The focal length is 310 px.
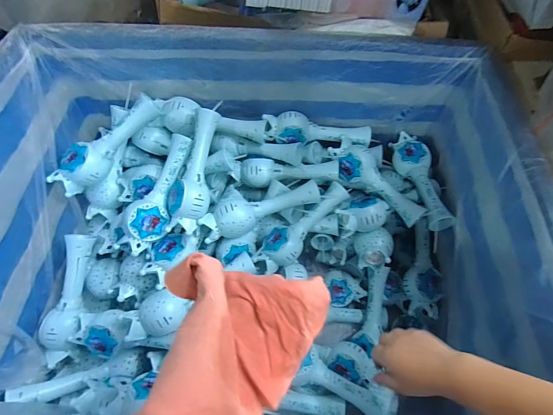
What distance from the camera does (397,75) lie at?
0.55 m

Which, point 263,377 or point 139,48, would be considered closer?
point 263,377

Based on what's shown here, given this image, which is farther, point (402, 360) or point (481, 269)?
point (481, 269)

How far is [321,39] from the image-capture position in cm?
52.7

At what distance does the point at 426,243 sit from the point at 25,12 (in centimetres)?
139.6

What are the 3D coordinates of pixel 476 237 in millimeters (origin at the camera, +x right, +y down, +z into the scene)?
(337, 51, 490)

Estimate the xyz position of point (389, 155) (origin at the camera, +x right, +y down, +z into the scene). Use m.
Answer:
(0.267, -0.122, 0.701)

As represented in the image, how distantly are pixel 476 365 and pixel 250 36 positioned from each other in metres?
0.56

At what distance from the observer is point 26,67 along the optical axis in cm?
57.1

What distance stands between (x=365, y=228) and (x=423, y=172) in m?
0.19

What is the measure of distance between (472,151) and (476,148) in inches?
0.54

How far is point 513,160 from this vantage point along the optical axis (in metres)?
0.41

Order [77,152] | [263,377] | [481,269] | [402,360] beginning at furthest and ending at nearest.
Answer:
[77,152], [481,269], [402,360], [263,377]

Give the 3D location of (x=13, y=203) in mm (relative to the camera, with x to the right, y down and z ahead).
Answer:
(-424, -6, 555)

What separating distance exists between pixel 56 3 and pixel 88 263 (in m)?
0.97

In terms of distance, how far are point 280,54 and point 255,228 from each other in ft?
1.08

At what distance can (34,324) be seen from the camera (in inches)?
23.42

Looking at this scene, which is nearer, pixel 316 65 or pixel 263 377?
pixel 263 377

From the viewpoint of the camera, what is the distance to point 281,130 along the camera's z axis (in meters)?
0.65

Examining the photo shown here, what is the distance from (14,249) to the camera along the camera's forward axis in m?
0.56

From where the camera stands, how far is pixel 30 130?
57.7 cm

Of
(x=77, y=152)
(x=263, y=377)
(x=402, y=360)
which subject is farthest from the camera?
(x=77, y=152)

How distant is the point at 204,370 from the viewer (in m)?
0.23
